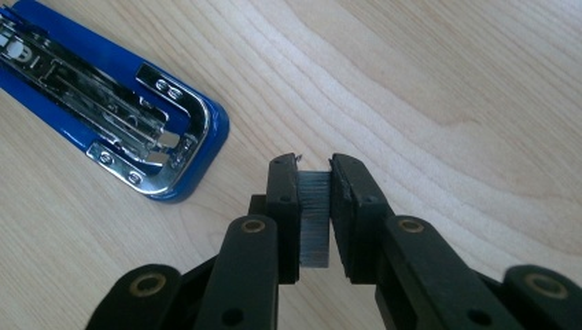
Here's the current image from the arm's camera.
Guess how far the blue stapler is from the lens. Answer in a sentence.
The camera is 5.6 in from the blue stapler.

